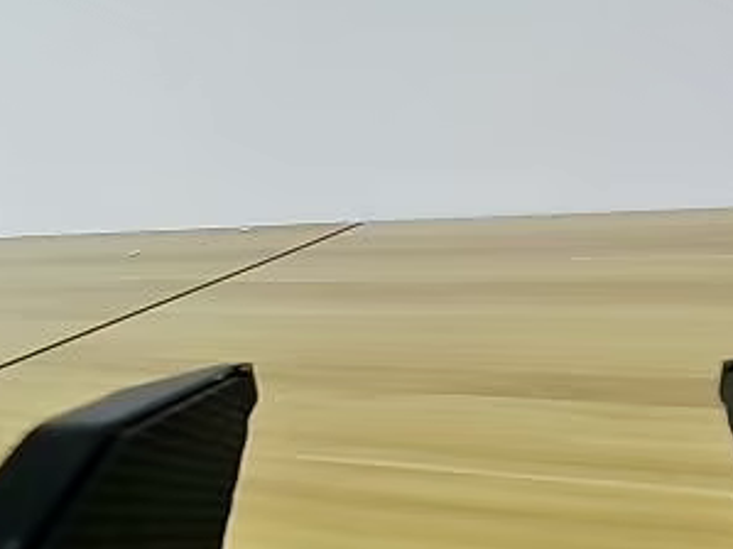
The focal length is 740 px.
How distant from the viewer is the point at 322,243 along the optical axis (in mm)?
696

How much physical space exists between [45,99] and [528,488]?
0.652m

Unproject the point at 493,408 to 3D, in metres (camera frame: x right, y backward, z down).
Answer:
(0.051, -0.293, 0.054)

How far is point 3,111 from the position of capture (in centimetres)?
75.9

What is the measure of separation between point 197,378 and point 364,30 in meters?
0.569

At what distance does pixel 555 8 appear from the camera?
0.559 meters

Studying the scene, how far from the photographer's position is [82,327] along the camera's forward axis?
0.534 m

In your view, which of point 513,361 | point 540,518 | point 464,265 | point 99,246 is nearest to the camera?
point 540,518

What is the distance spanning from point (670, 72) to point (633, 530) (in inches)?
17.14

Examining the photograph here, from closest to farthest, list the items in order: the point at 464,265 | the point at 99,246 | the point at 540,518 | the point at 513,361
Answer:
1. the point at 540,518
2. the point at 513,361
3. the point at 464,265
4. the point at 99,246

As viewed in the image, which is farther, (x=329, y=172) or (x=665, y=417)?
(x=329, y=172)

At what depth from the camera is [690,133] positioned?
0.551m

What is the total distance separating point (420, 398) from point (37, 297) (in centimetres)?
42.7

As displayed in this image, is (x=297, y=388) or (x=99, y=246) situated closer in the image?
(x=297, y=388)

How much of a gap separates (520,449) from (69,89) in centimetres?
61.2

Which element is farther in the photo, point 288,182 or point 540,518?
point 288,182

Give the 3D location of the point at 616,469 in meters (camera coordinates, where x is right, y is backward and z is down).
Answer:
(0.083, -0.237, 0.065)

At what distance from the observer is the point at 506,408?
0.957 feet

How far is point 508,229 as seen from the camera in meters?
0.625

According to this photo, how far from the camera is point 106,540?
0.069m

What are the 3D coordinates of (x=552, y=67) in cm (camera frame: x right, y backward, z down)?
(14.7, -57.5, -16.4)

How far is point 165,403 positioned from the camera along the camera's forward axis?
8.3cm

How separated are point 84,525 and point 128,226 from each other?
72.4 cm
